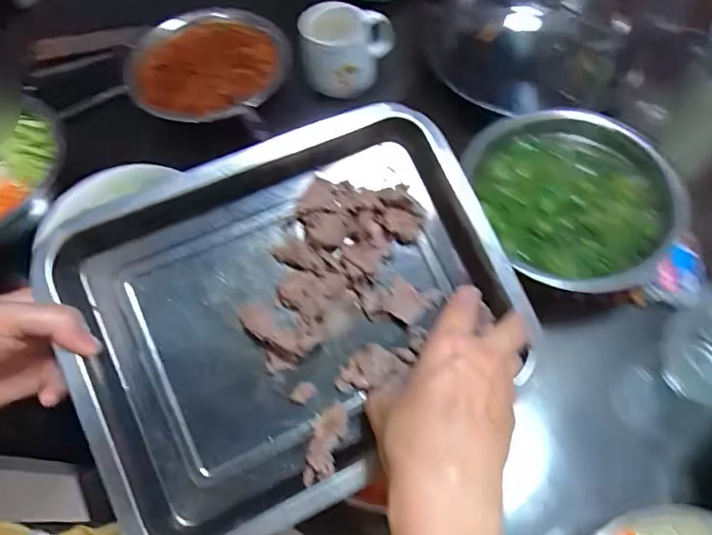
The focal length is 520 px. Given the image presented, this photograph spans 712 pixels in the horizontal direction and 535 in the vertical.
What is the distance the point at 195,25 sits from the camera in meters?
0.71

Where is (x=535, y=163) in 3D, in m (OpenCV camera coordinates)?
(0.202, -0.116, 0.576)

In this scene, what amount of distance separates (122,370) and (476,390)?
0.23 m

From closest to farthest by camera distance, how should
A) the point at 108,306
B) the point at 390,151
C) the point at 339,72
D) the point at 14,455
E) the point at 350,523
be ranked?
the point at 108,306
the point at 390,151
the point at 350,523
the point at 339,72
the point at 14,455

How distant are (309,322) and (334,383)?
4.7cm

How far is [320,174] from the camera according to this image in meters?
0.39

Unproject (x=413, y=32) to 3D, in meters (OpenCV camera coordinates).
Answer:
(0.083, -0.338, 0.748)

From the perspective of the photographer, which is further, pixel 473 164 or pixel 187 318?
pixel 473 164

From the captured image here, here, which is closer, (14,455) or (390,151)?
(390,151)

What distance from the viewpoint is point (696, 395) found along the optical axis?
0.51 meters

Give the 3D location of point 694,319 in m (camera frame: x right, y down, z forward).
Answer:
(0.339, 0.052, 0.509)

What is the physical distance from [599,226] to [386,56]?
384mm

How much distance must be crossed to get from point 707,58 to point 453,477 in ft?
1.44

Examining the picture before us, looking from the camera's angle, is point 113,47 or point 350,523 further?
point 113,47

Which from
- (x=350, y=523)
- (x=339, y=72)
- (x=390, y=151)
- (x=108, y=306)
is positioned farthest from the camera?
(x=339, y=72)

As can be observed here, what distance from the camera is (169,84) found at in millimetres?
711

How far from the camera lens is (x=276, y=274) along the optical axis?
0.38 meters

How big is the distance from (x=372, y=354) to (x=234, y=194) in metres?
0.15

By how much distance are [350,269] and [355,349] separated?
58 mm

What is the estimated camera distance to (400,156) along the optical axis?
407 millimetres

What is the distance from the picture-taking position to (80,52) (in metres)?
0.78

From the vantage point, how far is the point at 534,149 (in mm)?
585

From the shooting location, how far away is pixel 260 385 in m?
0.36
